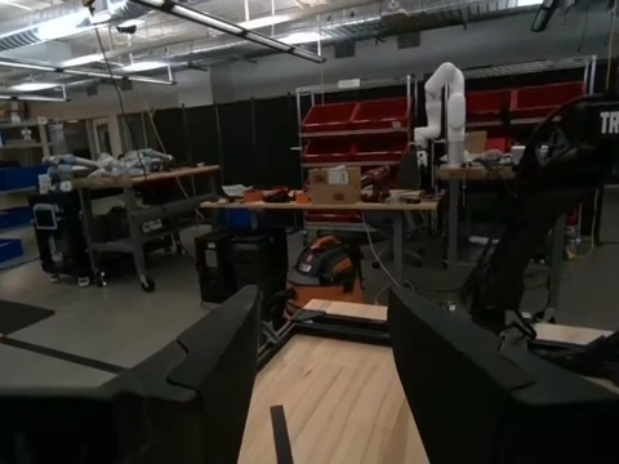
Compare the depth of pixel (x=366, y=284) and pixel (x=339, y=59); which is closer to the camera?
1: pixel (x=339, y=59)
2: pixel (x=366, y=284)
2: pixel (x=366, y=284)
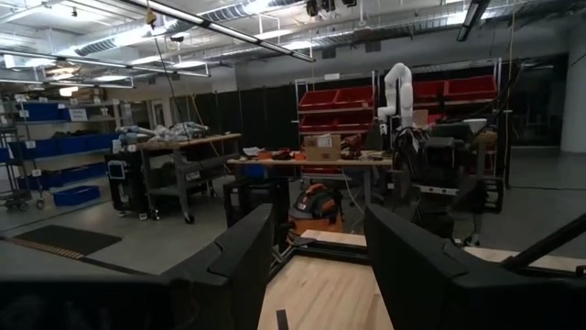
Compare the depth of pixel (x=485, y=75) and pixel (x=549, y=247); which is closer to the camera?
1: pixel (x=485, y=75)
2: pixel (x=549, y=247)
2: pixel (x=549, y=247)
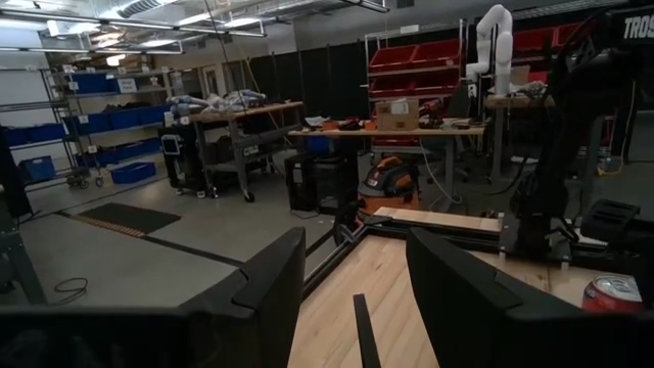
Compare the depth of pixel (x=389, y=57) and pixel (x=82, y=192); which is closer to the camera?
1: pixel (x=389, y=57)
2: pixel (x=82, y=192)
1: pixel (x=389, y=57)
